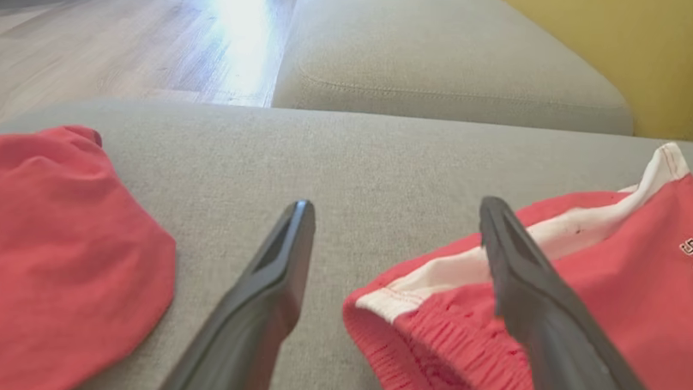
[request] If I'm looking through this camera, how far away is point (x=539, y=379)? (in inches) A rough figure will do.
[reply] I'd say 3 in.
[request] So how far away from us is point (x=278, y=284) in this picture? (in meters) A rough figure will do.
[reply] It's 0.08 m away.
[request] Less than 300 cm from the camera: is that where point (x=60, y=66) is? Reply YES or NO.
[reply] YES.
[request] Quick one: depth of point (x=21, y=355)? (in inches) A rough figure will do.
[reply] Depth: 7 in.
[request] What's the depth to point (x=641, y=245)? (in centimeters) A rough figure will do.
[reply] Roughly 22 cm.
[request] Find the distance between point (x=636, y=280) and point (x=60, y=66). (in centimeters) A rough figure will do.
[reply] About 155 cm.
